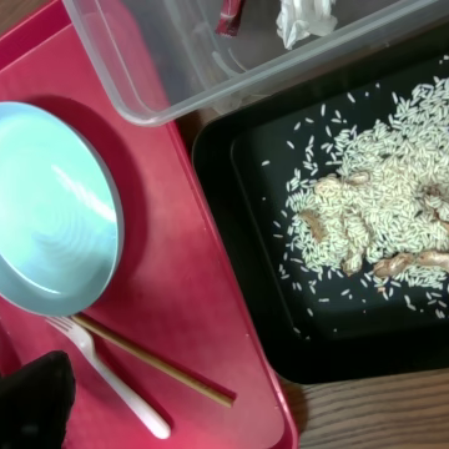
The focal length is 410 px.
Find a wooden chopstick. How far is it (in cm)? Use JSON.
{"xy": [80, 319], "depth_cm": 37.1}
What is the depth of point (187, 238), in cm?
31.9
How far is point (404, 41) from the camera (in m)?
0.22
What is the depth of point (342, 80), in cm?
24.7
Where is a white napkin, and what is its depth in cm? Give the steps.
Location: (304, 19)
Edge pixels: (277, 24), (334, 24)
Size in pixels = 334 − 277 = 57 px
Physical size ≈ 3.4 cm
Distance from the camera = focal length × physical size / size in pixels = 410 × 3.4 / 57 = 24.5 cm
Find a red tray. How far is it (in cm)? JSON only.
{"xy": [172, 306], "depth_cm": 34.1}
